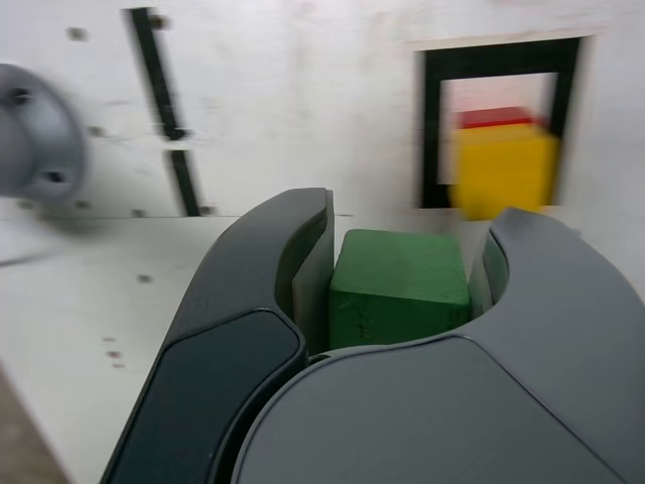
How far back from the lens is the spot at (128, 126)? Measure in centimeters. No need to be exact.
30

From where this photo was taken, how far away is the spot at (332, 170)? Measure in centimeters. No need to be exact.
29

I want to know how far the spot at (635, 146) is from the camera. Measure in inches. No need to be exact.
10

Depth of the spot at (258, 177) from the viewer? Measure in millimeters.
299

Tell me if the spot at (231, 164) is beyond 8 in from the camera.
Yep

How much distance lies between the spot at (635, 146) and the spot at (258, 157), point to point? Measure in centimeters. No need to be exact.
25

